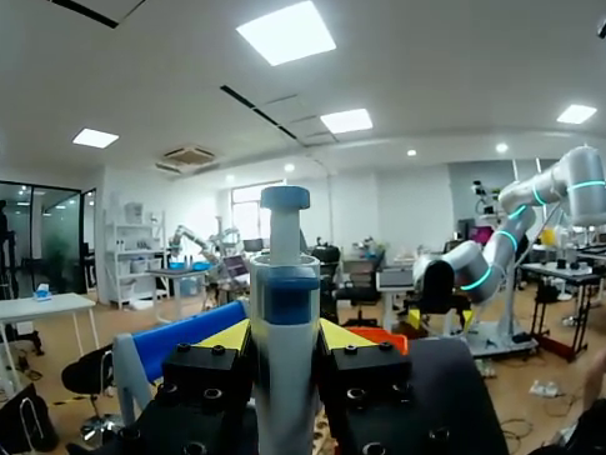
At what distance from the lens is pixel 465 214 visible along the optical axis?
478.7 cm

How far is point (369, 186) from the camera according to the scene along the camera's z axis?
540.0 cm

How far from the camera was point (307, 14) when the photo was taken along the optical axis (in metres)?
1.357

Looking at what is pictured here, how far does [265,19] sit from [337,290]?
9.227 ft

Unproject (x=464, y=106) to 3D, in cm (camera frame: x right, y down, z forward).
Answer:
(208.5, -150.8, 267.6)

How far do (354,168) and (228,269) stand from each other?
3.849m

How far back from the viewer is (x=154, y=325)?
297.1 cm

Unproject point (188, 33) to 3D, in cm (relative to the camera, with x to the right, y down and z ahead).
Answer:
(-81.9, -144.4, 143.5)

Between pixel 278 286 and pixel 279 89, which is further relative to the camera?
pixel 279 89

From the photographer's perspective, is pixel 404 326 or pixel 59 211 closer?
pixel 404 326

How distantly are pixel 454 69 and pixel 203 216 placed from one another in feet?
18.973

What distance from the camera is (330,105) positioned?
2.880 metres

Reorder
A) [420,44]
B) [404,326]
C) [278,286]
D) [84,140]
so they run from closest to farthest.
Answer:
1. [278,286]
2. [420,44]
3. [404,326]
4. [84,140]

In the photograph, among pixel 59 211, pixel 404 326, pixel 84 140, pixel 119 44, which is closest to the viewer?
pixel 119 44

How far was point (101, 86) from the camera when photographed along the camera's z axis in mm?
1733

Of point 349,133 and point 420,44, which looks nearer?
point 420,44

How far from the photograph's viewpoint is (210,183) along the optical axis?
19.250ft

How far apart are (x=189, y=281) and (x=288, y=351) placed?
545.7 cm

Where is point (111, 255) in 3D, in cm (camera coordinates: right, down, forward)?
(-331.8, 51.1, 375.0)

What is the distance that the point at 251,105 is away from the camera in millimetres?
2729

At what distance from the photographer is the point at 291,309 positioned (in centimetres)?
8.0

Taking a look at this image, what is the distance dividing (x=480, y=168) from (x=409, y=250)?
7.959ft

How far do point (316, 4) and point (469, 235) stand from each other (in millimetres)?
4886
